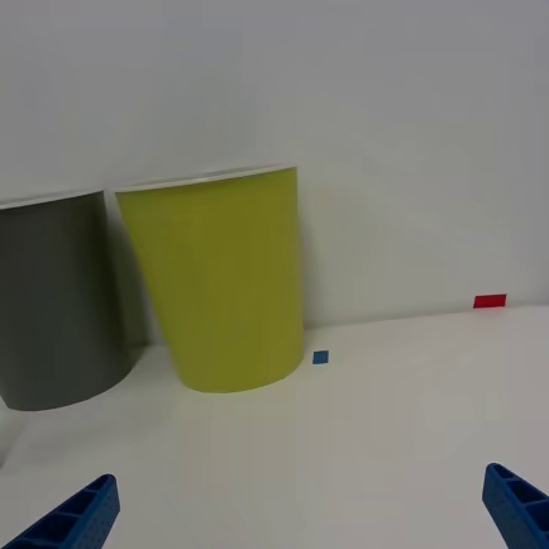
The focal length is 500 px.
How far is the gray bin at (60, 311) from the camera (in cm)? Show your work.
Physical size ≈ 22.9 cm
Edge pixels: (42, 200), (68, 404)
Size in pixels = √((68 − 42)² + (404 − 200)²) = 206 px
Depth = focal length × physical size ÷ size in pixels = 500 × 22.9 ÷ 206 = 55.6 cm
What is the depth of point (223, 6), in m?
0.546
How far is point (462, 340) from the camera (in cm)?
60.9
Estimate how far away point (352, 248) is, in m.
0.667
